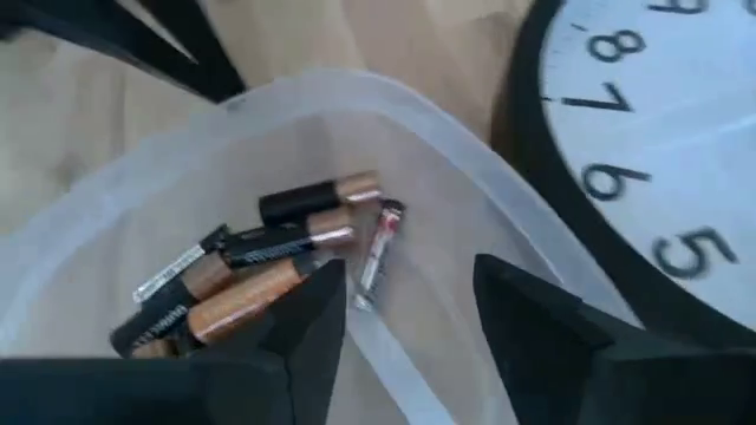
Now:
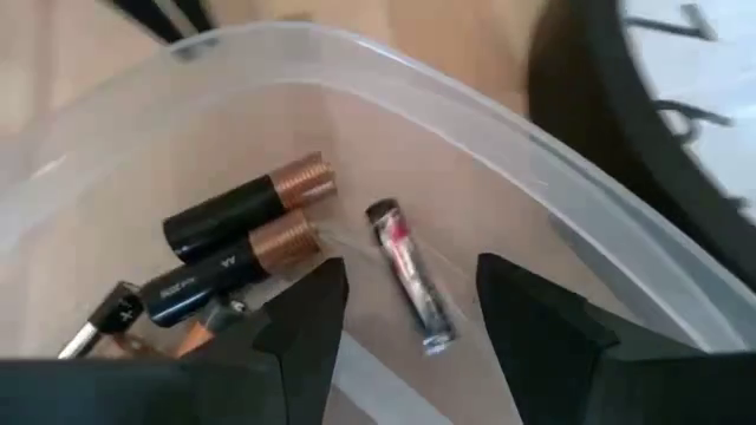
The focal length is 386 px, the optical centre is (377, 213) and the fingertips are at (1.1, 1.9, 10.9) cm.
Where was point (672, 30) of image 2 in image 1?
[598, 105]
